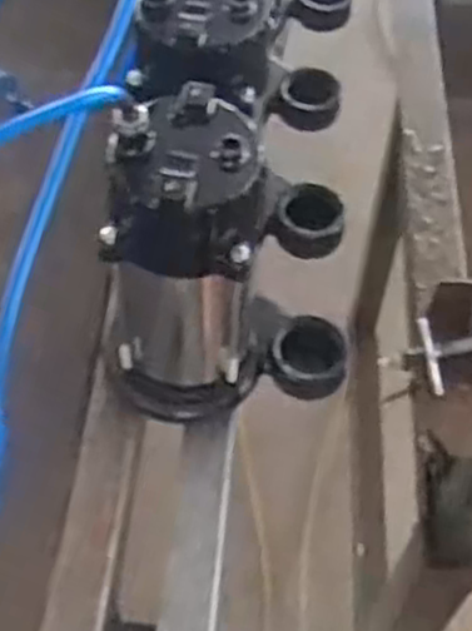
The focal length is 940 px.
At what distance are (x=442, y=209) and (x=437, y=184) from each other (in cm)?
2.9

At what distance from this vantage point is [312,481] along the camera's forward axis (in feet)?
5.244

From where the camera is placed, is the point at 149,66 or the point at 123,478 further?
the point at 123,478

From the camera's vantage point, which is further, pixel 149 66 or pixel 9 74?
pixel 9 74

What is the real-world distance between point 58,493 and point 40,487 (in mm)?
23

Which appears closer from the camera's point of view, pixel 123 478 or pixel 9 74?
pixel 123 478

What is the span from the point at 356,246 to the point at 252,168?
1298mm

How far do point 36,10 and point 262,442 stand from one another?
34.73 inches

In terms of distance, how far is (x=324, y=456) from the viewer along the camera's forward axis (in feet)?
5.211

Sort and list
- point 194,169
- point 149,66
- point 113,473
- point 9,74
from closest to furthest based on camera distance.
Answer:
point 194,169 → point 149,66 → point 113,473 → point 9,74

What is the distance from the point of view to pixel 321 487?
160.6cm

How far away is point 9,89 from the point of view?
836mm

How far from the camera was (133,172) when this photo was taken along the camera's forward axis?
517mm

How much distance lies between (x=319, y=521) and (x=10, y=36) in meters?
1.025

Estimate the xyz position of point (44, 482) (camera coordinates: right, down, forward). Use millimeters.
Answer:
(-139, 119, 699)

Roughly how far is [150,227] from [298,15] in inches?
18.02

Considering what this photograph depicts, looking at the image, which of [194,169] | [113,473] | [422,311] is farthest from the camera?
[422,311]

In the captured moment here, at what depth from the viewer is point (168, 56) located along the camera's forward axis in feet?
1.892

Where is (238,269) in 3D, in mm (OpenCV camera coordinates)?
(1, -26, 530)

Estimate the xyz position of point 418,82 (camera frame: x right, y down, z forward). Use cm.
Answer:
(17.5, -22.4, 88.6)

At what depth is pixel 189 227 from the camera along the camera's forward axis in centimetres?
52.7

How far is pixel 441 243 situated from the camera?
775 mm

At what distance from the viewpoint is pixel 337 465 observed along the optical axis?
5.224ft
